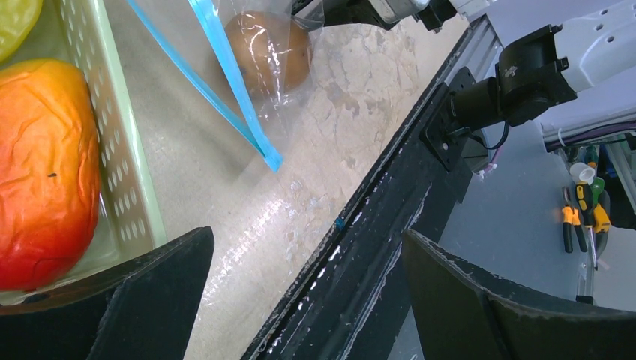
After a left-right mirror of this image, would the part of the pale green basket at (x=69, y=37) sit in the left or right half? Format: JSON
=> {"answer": "right"}
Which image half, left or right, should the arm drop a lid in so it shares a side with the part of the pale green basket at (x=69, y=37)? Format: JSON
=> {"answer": "left"}
